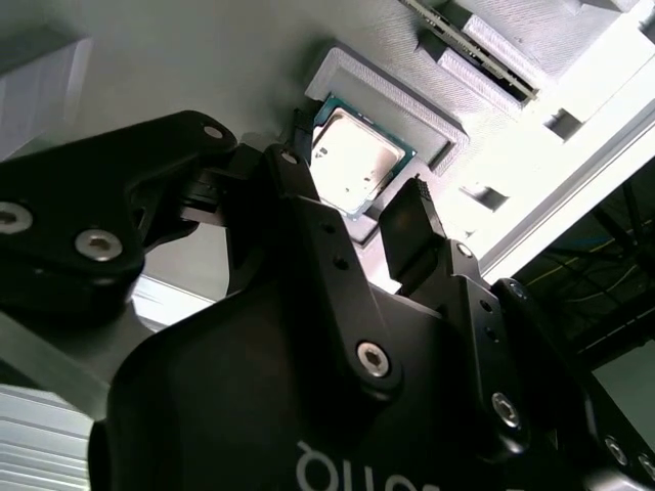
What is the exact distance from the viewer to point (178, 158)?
9.3 centimetres

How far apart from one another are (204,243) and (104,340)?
4.76 inches

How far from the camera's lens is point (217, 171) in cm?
10.6

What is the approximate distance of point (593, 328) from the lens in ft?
4.74

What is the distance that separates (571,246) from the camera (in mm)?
1216

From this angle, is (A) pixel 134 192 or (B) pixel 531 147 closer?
(A) pixel 134 192

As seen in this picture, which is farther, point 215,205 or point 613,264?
point 613,264

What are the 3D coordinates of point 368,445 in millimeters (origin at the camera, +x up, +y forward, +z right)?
(-32, 64, 7)

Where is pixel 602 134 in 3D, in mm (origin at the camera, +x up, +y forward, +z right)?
(44, 160, 111)

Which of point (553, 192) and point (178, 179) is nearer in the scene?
point (178, 179)

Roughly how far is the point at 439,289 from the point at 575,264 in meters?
1.41

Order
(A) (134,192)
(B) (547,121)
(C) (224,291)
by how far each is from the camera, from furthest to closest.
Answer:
(C) (224,291) → (B) (547,121) → (A) (134,192)

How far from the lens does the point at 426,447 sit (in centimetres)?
6.9

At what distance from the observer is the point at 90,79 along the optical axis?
5.48 inches

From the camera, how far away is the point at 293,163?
0.377 ft

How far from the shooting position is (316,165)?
146 millimetres

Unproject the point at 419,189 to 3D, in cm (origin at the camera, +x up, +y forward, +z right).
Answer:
(1.9, 14.5, 3.4)

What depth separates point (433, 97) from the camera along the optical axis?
5.70 inches

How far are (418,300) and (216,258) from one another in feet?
0.35

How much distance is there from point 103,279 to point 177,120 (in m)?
0.06

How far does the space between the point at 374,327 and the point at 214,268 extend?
13.5cm

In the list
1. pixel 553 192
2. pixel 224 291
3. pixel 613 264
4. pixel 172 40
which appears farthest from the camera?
pixel 613 264

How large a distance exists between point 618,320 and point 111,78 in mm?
1660
